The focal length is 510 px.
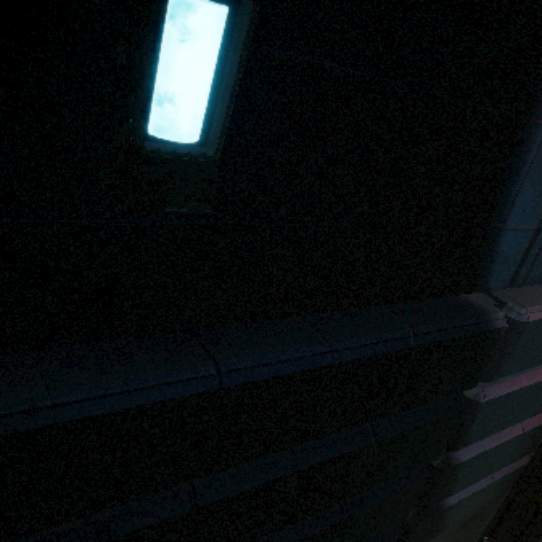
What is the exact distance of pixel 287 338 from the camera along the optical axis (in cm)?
307

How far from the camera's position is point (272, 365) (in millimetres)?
2870

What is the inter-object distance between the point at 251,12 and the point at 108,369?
64.1 inches

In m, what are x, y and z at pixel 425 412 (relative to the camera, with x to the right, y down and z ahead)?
(1.35, 1.24, 4.23)

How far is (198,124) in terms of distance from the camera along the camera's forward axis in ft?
6.95

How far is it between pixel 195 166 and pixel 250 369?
110 centimetres

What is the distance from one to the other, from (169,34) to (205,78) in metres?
0.17

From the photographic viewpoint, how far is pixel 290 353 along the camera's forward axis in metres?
2.95

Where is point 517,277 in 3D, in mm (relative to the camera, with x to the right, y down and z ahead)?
(2135, 52, 4203)

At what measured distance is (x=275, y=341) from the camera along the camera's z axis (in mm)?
3011

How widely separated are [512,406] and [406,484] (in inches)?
59.7

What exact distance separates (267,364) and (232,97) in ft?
4.62

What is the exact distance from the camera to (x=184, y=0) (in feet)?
5.99

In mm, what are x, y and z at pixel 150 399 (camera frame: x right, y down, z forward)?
(-552, 618, 2500)

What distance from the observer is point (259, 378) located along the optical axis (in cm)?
281

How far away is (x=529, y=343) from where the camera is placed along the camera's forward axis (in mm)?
4534

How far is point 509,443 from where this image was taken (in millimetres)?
5760
